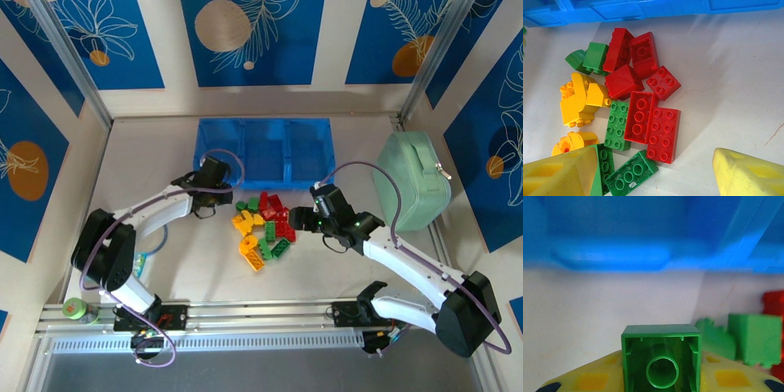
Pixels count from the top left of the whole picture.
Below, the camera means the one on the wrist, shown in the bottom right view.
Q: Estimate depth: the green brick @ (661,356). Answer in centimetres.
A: Its depth is about 7.1 centimetres.
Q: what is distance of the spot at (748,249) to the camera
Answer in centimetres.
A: The spot at (748,249) sits about 12.1 centimetres away.
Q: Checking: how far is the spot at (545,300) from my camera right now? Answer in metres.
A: Roughly 0.165 metres.
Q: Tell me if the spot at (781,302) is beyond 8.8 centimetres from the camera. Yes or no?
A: yes
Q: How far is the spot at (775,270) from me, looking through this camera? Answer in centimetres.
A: Depth: 16.8 centimetres.
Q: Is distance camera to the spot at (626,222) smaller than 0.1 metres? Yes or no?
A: no
